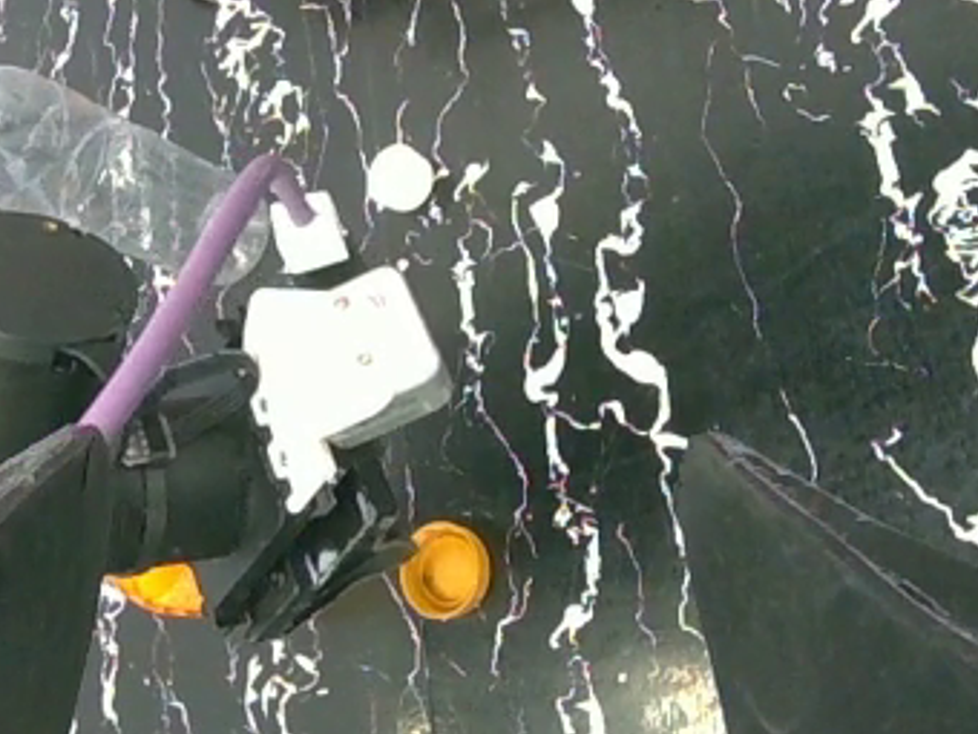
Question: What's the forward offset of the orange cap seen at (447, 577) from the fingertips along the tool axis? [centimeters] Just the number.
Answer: 14.7

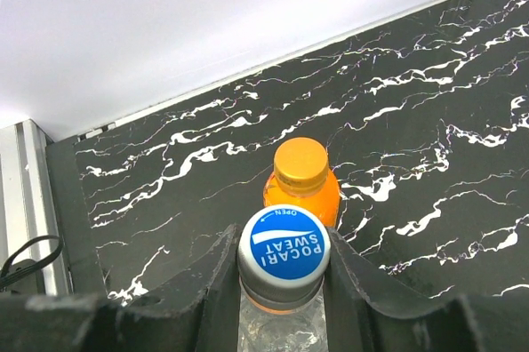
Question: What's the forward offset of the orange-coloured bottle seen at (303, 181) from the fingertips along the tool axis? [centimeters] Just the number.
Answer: 8.2

